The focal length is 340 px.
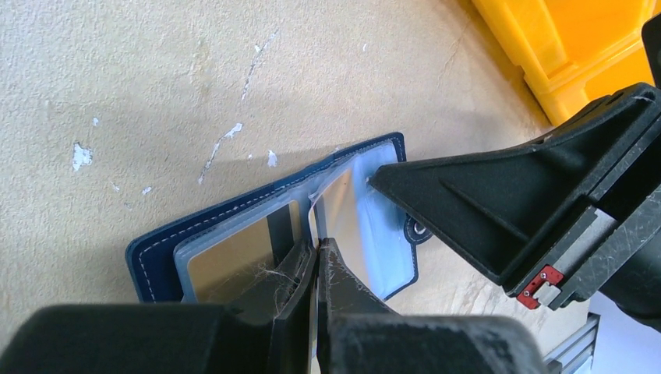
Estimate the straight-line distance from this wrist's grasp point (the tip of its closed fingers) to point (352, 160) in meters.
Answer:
0.054

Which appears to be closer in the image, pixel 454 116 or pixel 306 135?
pixel 306 135

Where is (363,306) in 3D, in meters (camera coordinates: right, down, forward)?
(0.006, 0.027, 0.077)

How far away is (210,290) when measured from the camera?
0.439ft

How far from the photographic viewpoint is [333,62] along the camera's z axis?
16.8cm

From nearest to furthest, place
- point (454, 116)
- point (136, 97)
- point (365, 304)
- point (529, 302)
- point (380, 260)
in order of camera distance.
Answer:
1. point (365, 304)
2. point (136, 97)
3. point (529, 302)
4. point (380, 260)
5. point (454, 116)

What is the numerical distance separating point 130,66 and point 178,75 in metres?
0.016

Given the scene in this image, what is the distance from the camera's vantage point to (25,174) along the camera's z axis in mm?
102

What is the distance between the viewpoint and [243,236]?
14.0 cm

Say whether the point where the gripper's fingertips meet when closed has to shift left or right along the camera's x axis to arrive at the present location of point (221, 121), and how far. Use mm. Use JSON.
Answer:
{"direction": "left", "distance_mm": 39}

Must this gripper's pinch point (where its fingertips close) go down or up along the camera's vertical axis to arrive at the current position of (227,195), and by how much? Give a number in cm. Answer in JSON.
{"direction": "up", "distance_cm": 2.2}

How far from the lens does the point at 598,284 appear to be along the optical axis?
0.130 m

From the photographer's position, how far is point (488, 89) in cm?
26.6

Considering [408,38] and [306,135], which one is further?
[408,38]

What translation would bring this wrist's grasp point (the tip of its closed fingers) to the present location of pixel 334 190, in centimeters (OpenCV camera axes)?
(0.7, -2.5, 2.0)

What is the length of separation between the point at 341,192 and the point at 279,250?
4.3cm

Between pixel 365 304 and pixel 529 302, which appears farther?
pixel 529 302

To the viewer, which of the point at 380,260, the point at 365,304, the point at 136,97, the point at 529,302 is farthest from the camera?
the point at 380,260

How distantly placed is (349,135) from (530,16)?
0.468 feet

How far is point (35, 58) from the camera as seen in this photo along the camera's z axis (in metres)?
0.100

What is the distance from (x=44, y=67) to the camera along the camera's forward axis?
0.333ft

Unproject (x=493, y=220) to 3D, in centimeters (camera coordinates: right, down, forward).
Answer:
(7.4, 1.4, 15.6)

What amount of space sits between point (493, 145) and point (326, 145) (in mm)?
178

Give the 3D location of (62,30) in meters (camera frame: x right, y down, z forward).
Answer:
(-0.085, -0.050, 0.103)

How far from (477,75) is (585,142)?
13.0 cm

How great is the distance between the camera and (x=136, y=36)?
0.377 ft

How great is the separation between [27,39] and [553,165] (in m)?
0.197
